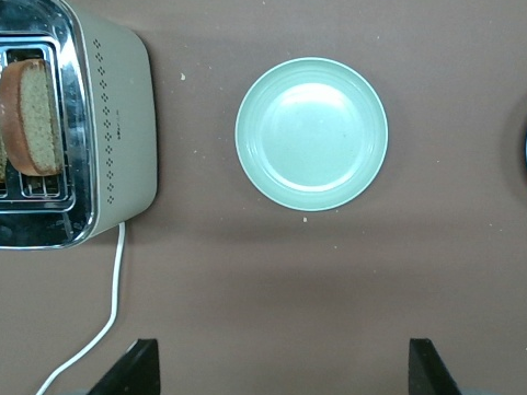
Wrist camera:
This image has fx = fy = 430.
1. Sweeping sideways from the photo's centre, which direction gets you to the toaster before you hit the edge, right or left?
left
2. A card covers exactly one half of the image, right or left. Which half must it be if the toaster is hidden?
left
